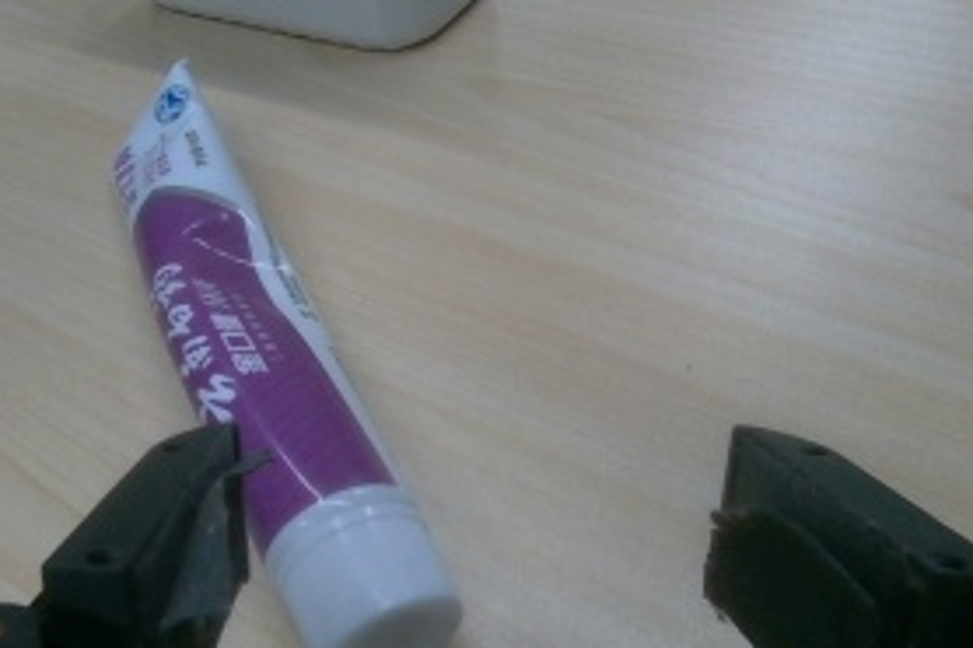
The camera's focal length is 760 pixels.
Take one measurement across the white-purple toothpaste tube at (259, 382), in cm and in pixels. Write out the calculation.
Physical size ≈ 3.1 cm
Endpoints: (199, 413), (331, 347)
Size in pixels = √((331 − 199)² + (413 − 347)²) = 148 px
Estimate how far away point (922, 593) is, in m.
0.065
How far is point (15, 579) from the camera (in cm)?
16.4
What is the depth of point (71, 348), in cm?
20.4
